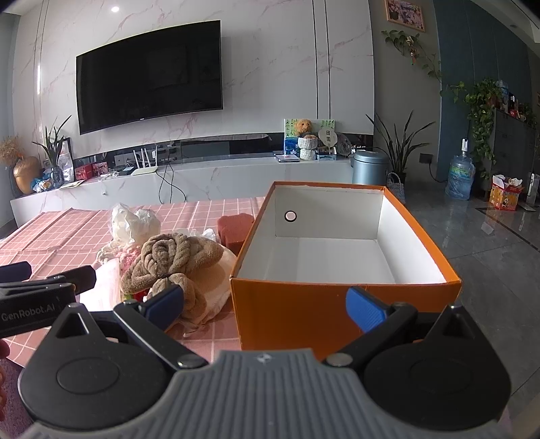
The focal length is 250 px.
Point to any plush, then give the depth in feet. If something is missing from the image, reply "not visible". (172,260), 1.0 ft
Is an empty orange box in the frame? Return a boolean. true
